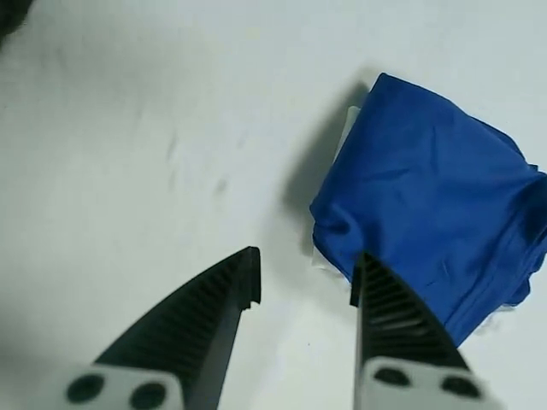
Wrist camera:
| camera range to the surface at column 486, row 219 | 10.1 inches. |
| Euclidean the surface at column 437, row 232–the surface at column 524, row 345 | 6.0 inches. |
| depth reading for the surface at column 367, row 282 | 4.5 inches. |
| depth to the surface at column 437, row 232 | 9.7 inches. |
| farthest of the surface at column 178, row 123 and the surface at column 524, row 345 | The surface at column 524, row 345. |
